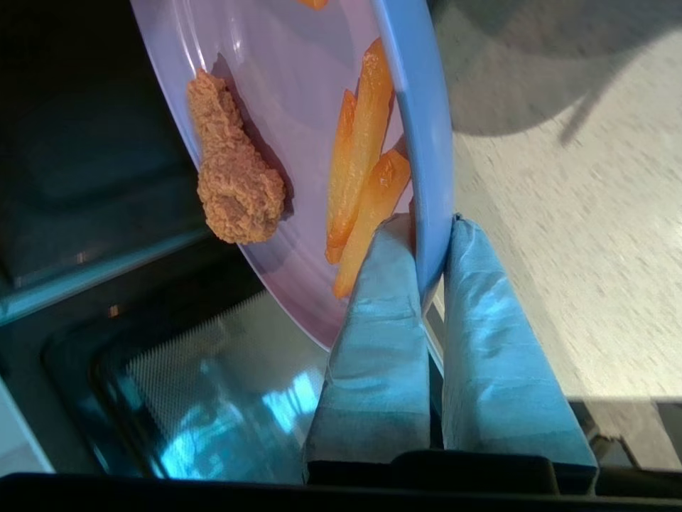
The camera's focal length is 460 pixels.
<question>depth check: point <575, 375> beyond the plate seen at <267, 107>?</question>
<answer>Yes</answer>
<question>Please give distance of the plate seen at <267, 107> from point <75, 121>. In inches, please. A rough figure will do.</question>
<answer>8 in</answer>
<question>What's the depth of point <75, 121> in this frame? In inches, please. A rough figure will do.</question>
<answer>13 in</answer>
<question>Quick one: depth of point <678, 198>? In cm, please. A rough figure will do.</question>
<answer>19 cm</answer>
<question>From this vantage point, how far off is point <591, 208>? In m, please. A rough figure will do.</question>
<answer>0.23 m</answer>
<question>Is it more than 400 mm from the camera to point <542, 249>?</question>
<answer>No</answer>
